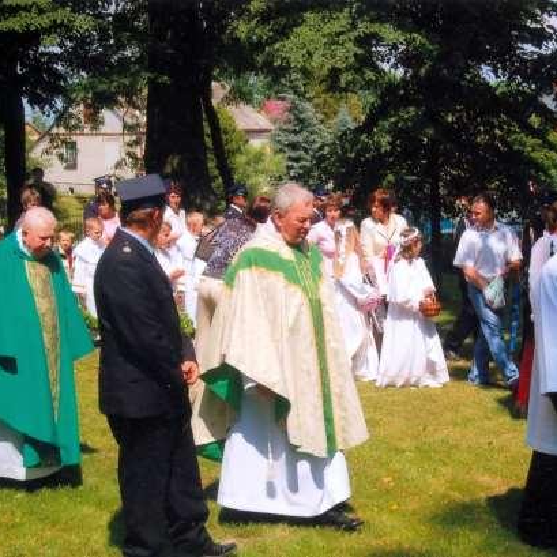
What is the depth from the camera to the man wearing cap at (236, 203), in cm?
1103.9
